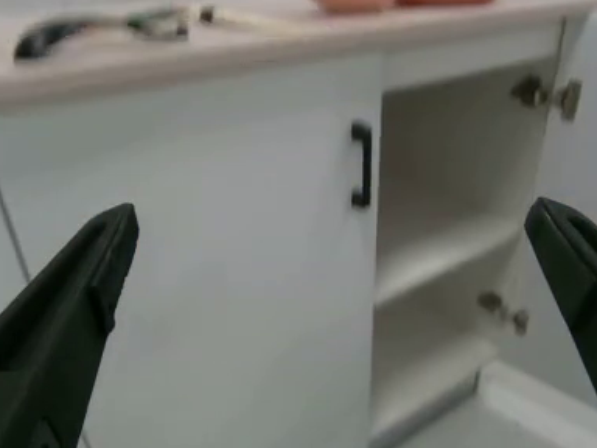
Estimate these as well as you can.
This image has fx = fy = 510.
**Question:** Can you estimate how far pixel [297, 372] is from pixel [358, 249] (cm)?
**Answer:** 17.9

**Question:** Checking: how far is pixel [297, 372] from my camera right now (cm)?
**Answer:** 65.8

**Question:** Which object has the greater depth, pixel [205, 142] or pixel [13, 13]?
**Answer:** pixel [13, 13]

